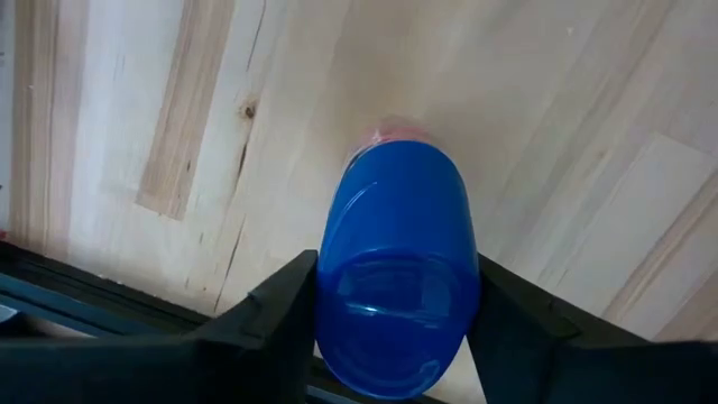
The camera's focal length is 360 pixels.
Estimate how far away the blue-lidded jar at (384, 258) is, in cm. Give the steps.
Real size: about 3.7 cm
Edges: (319, 255), (478, 263)
Apparent size = sqrt((478 - 319)^2 + (263 - 255)^2) = 159 px
Depth = focal length * real size / apparent size = 360 * 3.7 / 159 = 8.4 cm
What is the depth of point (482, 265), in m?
0.092
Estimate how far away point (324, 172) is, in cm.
16.2
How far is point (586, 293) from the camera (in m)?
0.173
